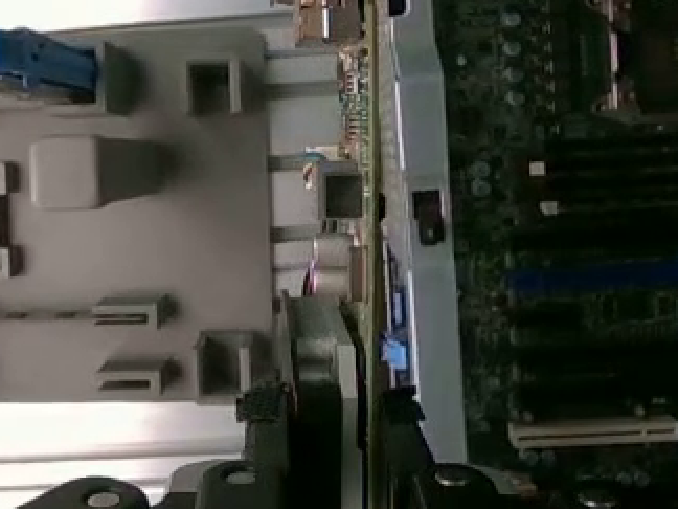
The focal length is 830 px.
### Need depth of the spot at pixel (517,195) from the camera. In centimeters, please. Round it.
44 cm

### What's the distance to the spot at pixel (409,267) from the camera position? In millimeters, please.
299 mm

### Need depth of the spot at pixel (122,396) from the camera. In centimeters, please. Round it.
46 cm

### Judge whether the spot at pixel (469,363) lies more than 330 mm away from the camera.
yes

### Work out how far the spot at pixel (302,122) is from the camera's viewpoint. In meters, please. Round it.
0.46 m

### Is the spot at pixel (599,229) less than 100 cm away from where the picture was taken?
yes

